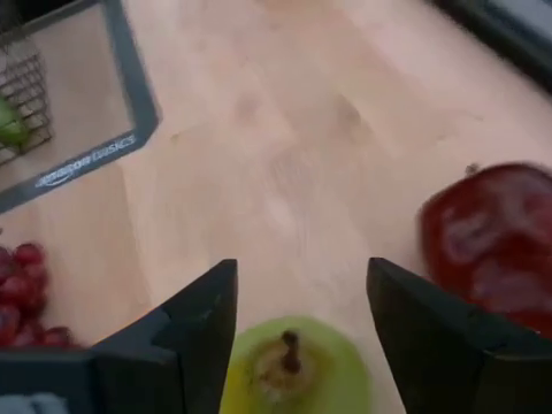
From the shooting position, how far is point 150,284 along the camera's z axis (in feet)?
0.794

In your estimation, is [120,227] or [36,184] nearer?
[120,227]

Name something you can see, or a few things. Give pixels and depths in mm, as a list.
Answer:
- green pear [292,367]: 192 mm
- red fruit [513,253]: 143 mm

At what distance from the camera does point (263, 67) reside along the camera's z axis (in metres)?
0.328

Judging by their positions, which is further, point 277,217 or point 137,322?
point 277,217

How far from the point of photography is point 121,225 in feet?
0.892

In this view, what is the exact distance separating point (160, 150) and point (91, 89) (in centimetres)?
13.1

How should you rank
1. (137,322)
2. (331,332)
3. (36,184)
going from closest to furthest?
1. (137,322)
2. (331,332)
3. (36,184)

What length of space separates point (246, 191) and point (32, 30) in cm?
40.1

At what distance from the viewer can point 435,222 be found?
0.172 metres

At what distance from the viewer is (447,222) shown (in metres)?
0.166

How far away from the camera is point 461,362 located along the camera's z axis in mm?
63

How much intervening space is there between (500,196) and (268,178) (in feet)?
0.491

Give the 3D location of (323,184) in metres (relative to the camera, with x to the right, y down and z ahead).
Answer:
(0.032, -0.015, 0.254)

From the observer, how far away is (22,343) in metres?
0.205

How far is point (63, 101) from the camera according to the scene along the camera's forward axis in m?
0.365

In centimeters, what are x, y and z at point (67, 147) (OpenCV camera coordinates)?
(-18.9, -5.3, 32.9)

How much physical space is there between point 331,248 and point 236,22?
0.265 metres
